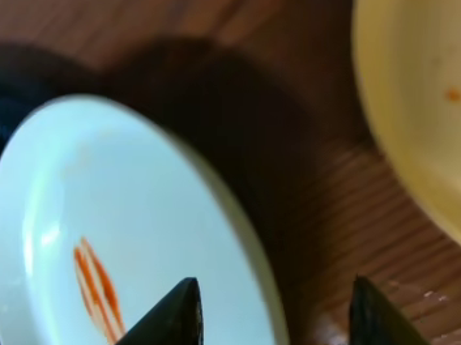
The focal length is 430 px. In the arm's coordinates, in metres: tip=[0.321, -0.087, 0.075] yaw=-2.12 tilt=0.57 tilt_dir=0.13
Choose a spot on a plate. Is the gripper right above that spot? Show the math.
Plate: at (115, 218)
Spot straight below the gripper: (349, 245)
Error right in the picture: about -0.110 m
Error up in the picture: about 0.007 m
Picture right, in the arm's axes = (cos(yaw), sin(yaw)) = (cos(-2.12), sin(-2.12)) = (-0.522, -0.853)
Picture up, in the arm's axes = (-sin(yaw), cos(yaw)) = (0.853, -0.522)
Move = error right * picture right + error up * picture up = -0.110 * (-0.522, -0.853) + 0.007 * (0.853, -0.522) = (0.063, 0.090) m
Target = tip + move = (0.321, -0.087) + (0.063, 0.090) = (0.384, 0.003) m
Length of the move = sqrt(0.063^2 + 0.090^2) = 0.110 m
Lined up (within 0.02 m)? 0.110 >= 0.02, so no
